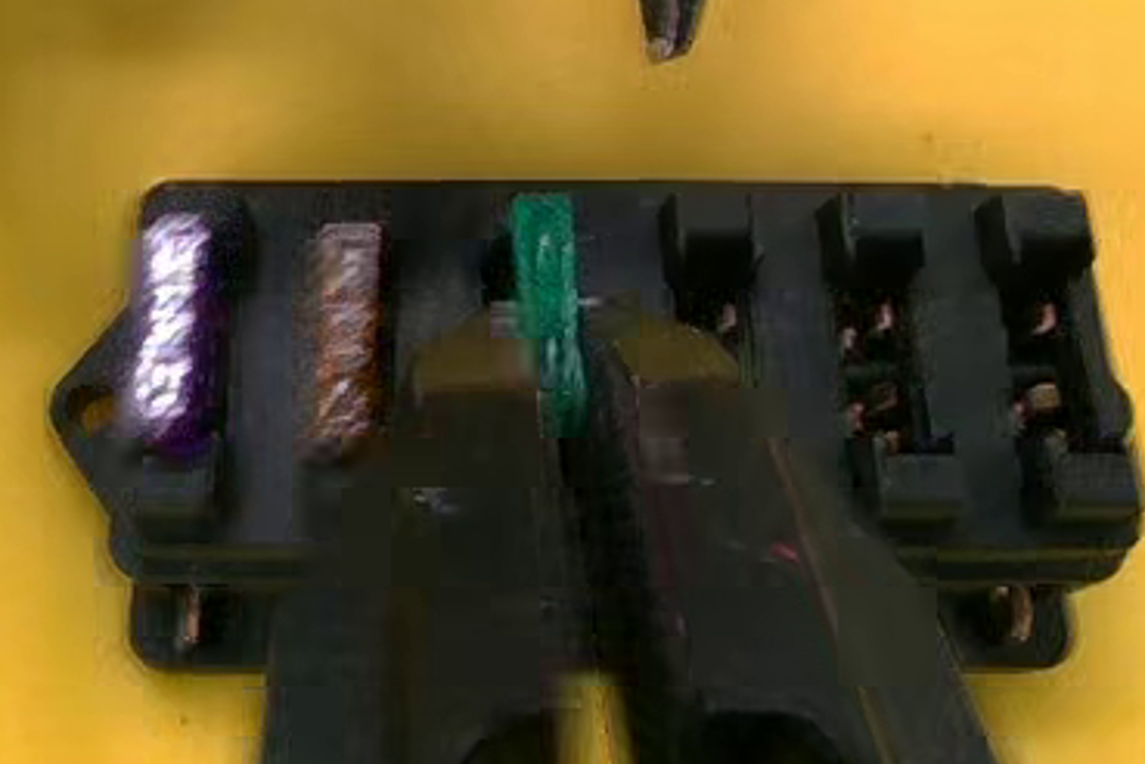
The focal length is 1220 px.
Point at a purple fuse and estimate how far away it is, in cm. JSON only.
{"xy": [175, 364], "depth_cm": 10.6}
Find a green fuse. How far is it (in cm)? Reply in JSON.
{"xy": [541, 215], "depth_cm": 10.4}
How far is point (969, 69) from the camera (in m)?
0.15
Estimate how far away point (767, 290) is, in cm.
11.7
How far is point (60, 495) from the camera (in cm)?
13.1
